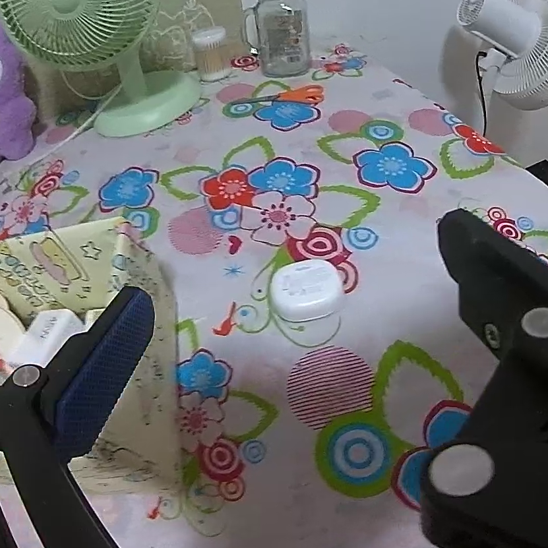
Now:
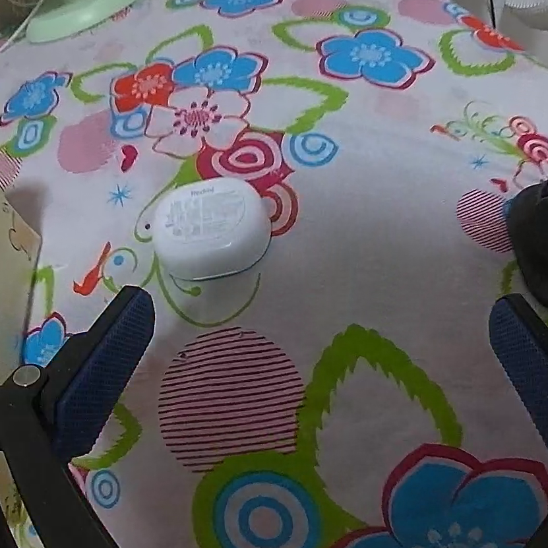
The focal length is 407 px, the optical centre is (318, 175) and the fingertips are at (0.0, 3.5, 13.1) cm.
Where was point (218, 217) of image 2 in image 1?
[316, 283]
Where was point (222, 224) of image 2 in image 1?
[319, 287]
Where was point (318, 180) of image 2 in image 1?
[368, 258]
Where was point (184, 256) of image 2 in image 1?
[296, 307]
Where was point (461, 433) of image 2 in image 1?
[463, 394]
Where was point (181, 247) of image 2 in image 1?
[295, 302]
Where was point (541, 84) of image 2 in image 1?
[512, 179]
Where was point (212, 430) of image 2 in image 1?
[322, 403]
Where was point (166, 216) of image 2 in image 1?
[281, 284]
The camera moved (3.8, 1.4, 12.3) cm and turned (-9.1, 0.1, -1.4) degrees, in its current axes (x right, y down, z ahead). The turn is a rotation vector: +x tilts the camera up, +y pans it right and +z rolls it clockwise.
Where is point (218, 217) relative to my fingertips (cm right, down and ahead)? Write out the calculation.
Same point in image 1: (316, 283)
Lens distortion: small
Without the rotation = (316, 283) rotated by (9.1, -0.1, 1.4) degrees = (314, 216)
Shift in x = 314 - 218 = 96 px
Pixels from centre = 314 - 318 = -4 px
Depth = (focal length · move right - pixels from centre · move ahead) / shift = (407 · 3.8 - (-4) · 12.3) / 96 = (1546.6 - (-49.2)) / 96 = 1595.8 / 96 = 16.6 cm
Right of the camera = (x - centre x) · depth / focal length = (218 - 318) · 16.6 / 407 = -4.1 cm
Down from the camera = (y - centre y) · depth / focal length = (217 - 175) · 16.6 / 407 = 1.7 cm
Offset = (right, down, depth) - fingertips = (-4.1, 1.7, 16.6) - (0.0, 3.5, 13.1) = (-4.1, -1.8, 3.5) cm
Between the fingers? no
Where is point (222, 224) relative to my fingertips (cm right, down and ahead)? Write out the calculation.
Same point in image 1: (319, 287)
Lens distortion: small
Without the rotation = (319, 287) rotated by (9.1, -0.1, 1.4) degrees = (316, 220)
Shift in x = 316 - 222 = 94 px
Pixels from centre = 316 - 318 = -2 px
Depth = (focal length · move right - pixels from centre · move ahead) / shift = (407 · 3.8 - (-2) · 12.3) / 94 = (1546.6 - (-24.6)) / 94 = 1571.2 / 94 = 16.7 cm
Right of the camera = (x - centre x) · depth / focal length = (222 - 318) · 16.7 / 407 = -3.9 cm
Down from the camera = (y - centre y) · depth / focal length = (224 - 175) · 16.7 / 407 = 2.0 cm
Offset = (right, down, depth) - fingertips = (-3.9, 2.0, 16.7) - (0.0, 3.5, 13.1) = (-3.9, -1.5, 3.6) cm
Between the fingers? no
